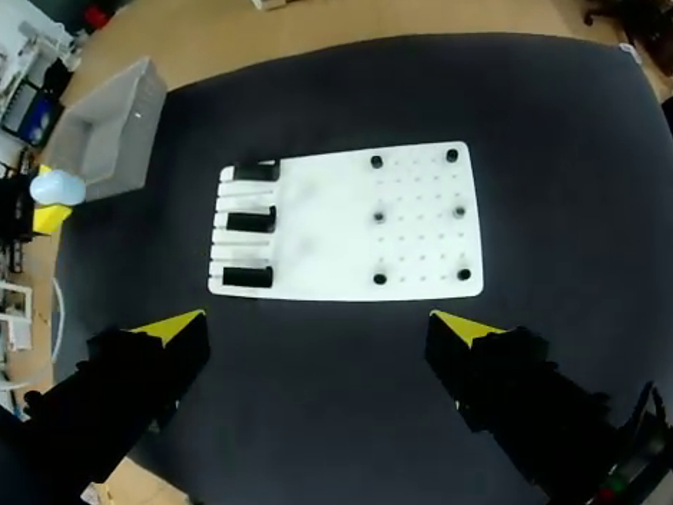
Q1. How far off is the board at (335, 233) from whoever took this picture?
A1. The depth is 310mm.

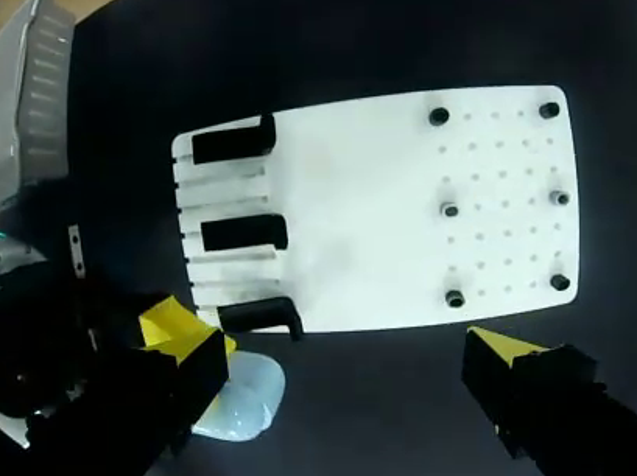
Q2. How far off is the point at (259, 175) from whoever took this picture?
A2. The depth is 225mm.

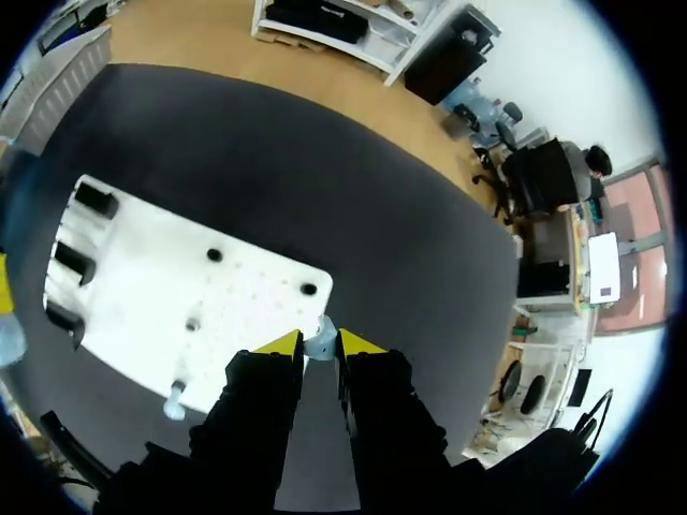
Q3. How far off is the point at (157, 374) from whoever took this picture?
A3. The depth is 133mm.

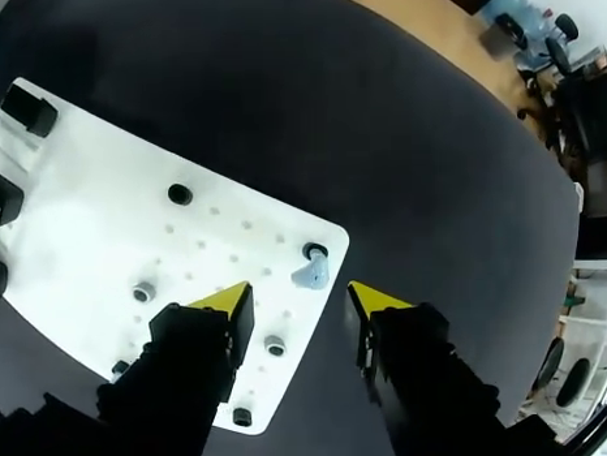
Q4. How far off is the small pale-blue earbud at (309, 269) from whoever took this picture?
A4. The depth is 130mm.

